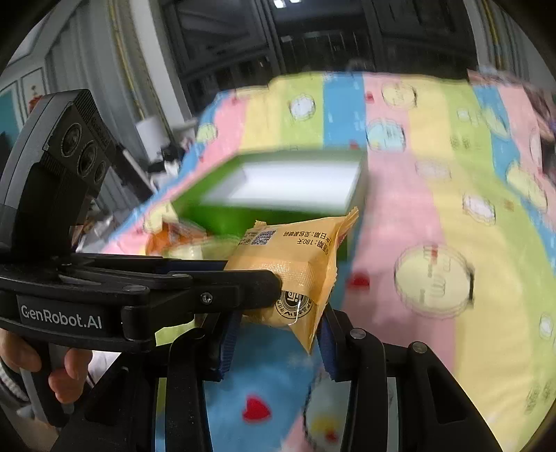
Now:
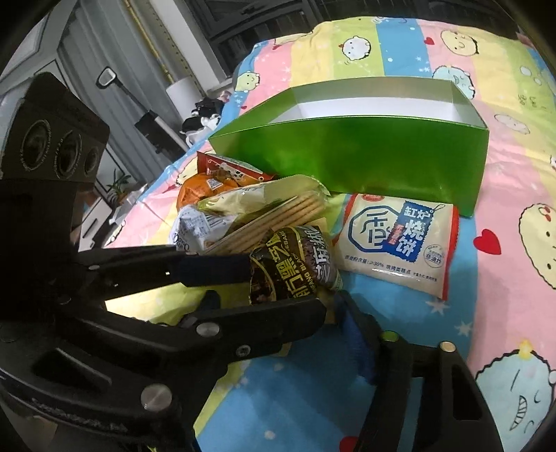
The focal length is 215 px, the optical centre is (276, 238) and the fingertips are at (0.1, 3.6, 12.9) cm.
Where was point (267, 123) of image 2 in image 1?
[213, 193]
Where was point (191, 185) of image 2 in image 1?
[157, 236]
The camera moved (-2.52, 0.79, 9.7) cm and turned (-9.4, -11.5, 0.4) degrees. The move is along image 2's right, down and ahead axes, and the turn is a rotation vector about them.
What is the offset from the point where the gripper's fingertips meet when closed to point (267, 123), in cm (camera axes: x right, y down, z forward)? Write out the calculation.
Match in image 1: (213, 193)
Lens distortion: too large to triangulate
Depth by eye ≈ 28.5 cm
Right of the camera ≈ -1.2 cm
Down from the camera ≈ -16.9 cm
Offset = (right, down, depth) - fingertips = (-1.2, -16.9, 28.5) - (0.1, 3.6, 12.9) = (-1.3, -20.5, 15.6) cm
Would the fingertips close on that exact spot? no
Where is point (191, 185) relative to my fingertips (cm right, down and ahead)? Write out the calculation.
Match in image 1: (157, 236)
Lens distortion: too large to triangulate
Depth by eye ≈ 22.1 cm
Right of the camera ≈ -9.4 cm
Down from the camera ≈ -5.9 cm
Offset = (right, down, depth) - fingertips = (-9.4, -5.9, 22.1) - (0.1, 3.6, 12.9) = (-9.5, -9.5, 9.2) cm
Would the fingertips close on that exact spot? no
